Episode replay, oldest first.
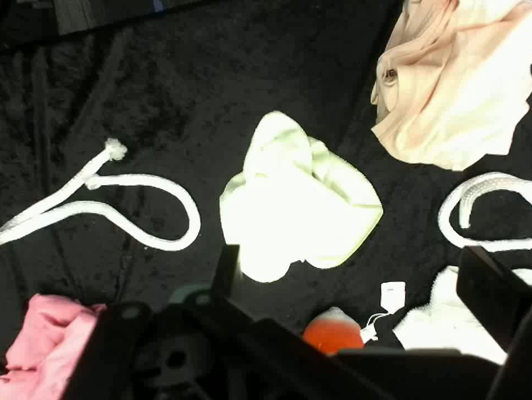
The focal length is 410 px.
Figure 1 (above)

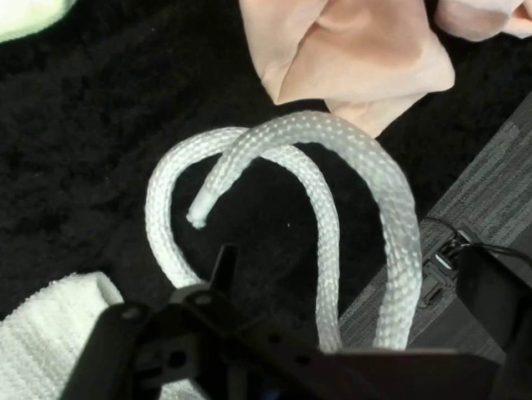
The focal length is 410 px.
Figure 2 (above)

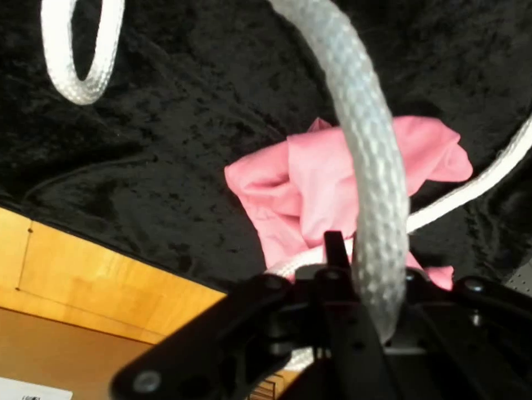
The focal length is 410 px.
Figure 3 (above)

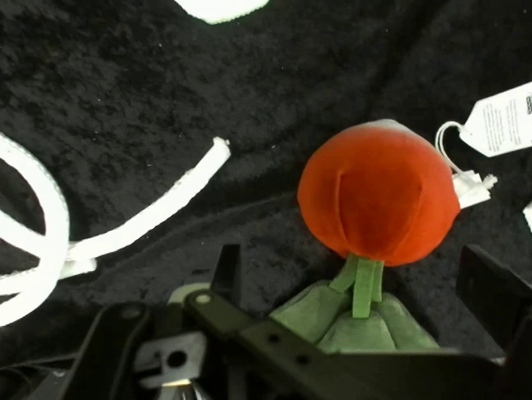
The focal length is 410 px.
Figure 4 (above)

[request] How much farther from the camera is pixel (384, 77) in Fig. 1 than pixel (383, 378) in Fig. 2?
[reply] 327 mm.
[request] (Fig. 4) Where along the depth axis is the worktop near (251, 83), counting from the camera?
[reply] 243 mm.
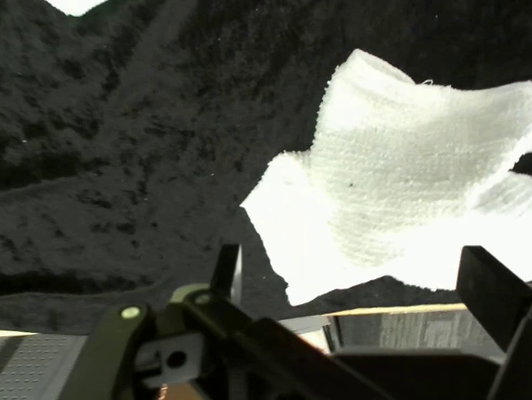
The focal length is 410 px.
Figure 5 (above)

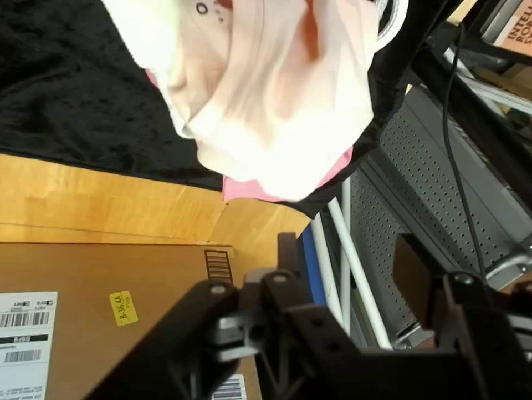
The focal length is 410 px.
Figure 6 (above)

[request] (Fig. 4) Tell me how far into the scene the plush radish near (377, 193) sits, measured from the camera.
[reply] 190 mm.
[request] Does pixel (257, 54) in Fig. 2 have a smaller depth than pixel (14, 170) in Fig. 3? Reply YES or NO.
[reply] YES.
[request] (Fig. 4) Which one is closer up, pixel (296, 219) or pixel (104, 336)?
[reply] Pixel (104, 336).
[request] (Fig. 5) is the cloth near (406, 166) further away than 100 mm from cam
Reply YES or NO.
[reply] YES.
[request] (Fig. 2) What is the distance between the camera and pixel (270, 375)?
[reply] 82 mm.
